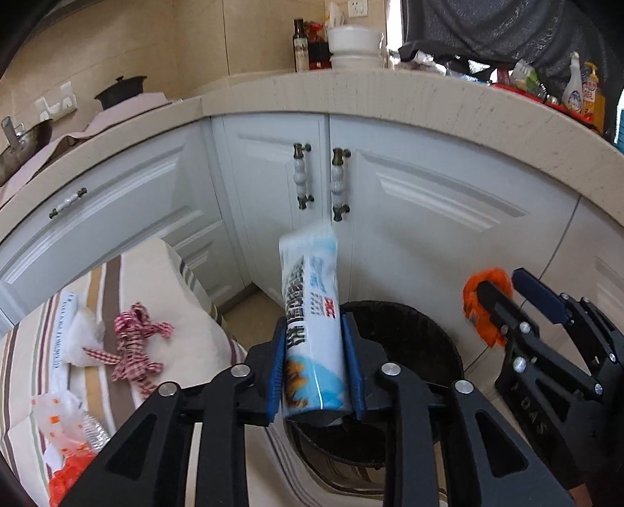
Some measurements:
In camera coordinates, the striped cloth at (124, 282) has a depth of 235 mm.
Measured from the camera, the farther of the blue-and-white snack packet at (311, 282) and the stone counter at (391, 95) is the stone counter.
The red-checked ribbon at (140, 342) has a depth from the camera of 155 mm.
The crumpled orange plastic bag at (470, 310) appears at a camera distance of 144 mm.
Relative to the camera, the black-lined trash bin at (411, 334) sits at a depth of 394 mm.
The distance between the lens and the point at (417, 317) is 379 mm.
